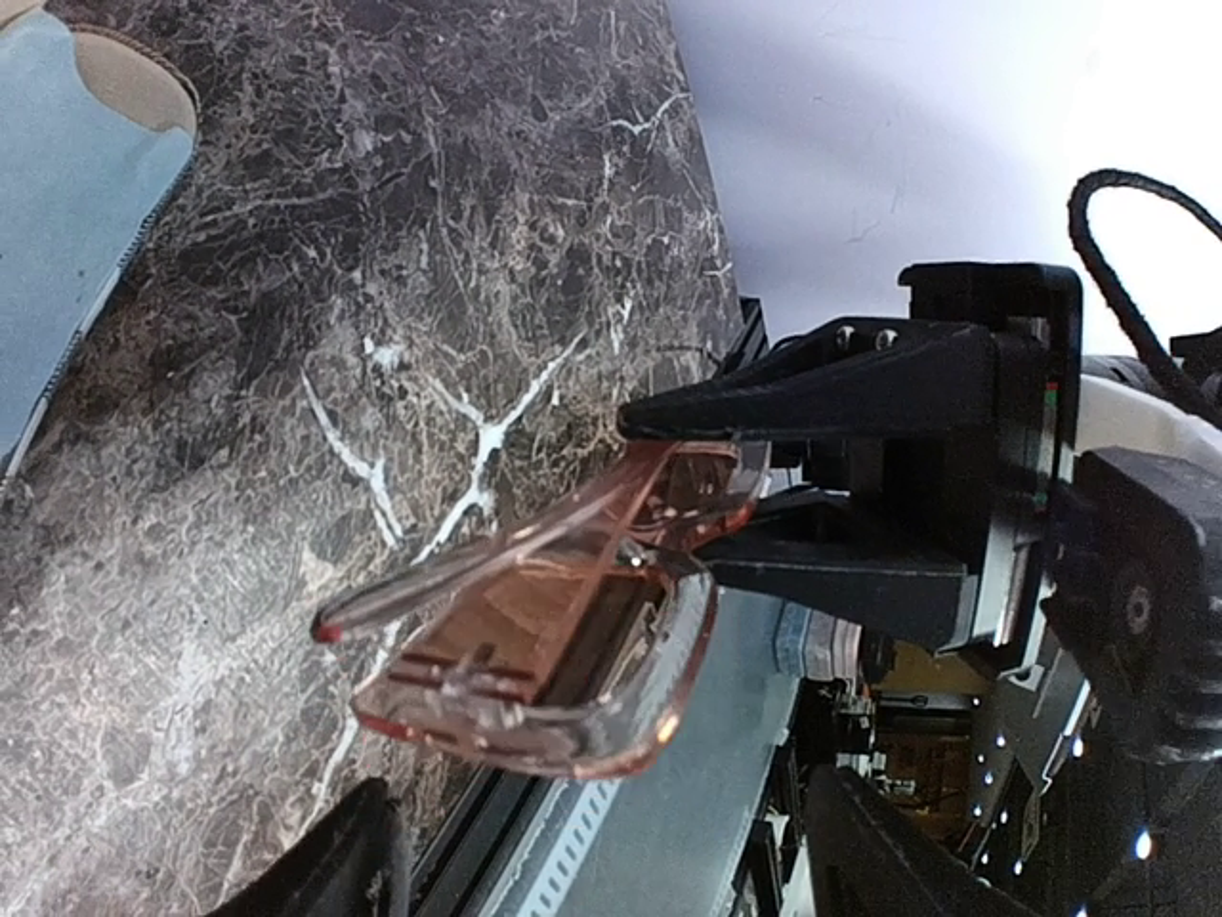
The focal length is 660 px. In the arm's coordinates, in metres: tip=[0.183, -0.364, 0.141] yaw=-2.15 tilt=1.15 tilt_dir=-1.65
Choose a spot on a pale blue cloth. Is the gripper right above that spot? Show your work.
Pale blue cloth: at (86, 172)
Where the gripper would land: (192, 671)
Offset right in the picture ≈ -0.043 m
Offset up in the picture ≈ 0.125 m
Picture right, in the arm's axes = (cos(yaw), sin(yaw)) = (cos(-2.15), sin(-2.15)) = (-0.547, -0.837)
Picture up, in the arm's axes = (-sin(yaw), cos(yaw)) = (0.837, -0.547)
Move = offset right · picture right + offset up · picture up = -0.043 · (-0.547, -0.837) + 0.125 · (0.837, -0.547) = (0.128, -0.032) m
Target = tip + move = (0.183, -0.364) + (0.128, -0.032) = (0.311, -0.396) m
Length of the move = √(0.128² + (-0.032)²) = 0.132 m
Lined up (within 0.02 m)? 0.132 ≥ 0.02, so no
